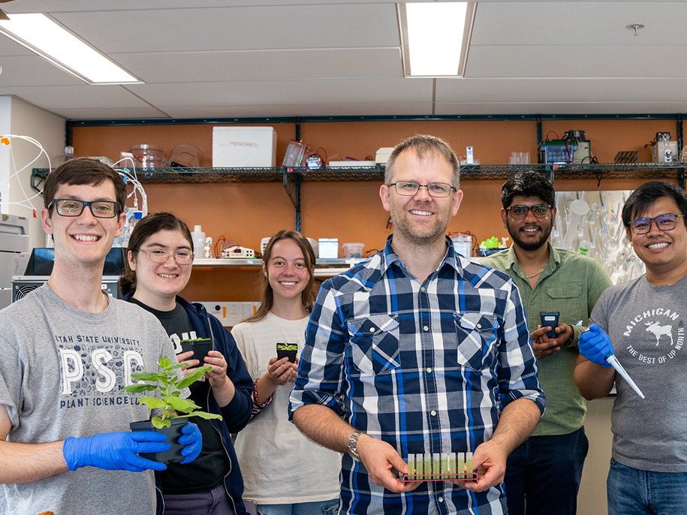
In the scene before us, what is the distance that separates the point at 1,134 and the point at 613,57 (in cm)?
421

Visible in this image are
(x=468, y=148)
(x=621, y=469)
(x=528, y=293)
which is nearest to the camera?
(x=621, y=469)

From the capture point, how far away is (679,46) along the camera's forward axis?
3515mm

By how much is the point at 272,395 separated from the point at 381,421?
3.11 feet

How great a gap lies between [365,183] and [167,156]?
5.38 feet

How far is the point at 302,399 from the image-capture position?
60.4 inches

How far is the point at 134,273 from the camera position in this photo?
2.34 metres

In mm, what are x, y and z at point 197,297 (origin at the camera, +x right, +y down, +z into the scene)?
(-1164, 322, 5426)

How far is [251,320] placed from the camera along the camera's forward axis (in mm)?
2538

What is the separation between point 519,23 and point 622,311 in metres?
1.90

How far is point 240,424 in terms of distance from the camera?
7.03ft

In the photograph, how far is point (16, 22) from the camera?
11.5ft

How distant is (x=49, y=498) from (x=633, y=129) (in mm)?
4876

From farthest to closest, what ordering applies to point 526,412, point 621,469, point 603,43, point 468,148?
point 468,148, point 603,43, point 621,469, point 526,412

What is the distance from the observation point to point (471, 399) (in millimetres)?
1433

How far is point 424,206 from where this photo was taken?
146cm

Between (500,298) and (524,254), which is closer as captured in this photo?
(500,298)

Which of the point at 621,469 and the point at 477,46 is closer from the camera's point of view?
the point at 621,469

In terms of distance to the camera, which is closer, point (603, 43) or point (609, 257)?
point (603, 43)

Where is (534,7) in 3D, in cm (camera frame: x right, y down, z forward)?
(95, -125, 308)

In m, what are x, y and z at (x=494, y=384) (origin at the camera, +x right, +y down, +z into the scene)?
(0.36, 0.30, 1.49)

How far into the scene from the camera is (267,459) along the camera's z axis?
7.38 ft

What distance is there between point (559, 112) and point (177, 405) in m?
4.39
